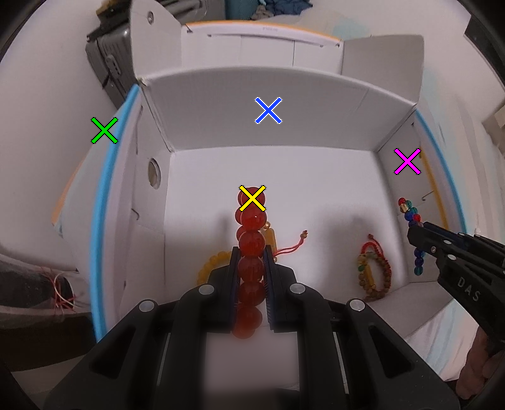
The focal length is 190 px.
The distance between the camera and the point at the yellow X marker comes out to five inches.
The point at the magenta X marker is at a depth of eight inches.
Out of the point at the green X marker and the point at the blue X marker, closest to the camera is the point at the blue X marker.
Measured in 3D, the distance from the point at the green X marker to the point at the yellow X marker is fourteen inches.
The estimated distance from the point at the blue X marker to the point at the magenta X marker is eight inches.
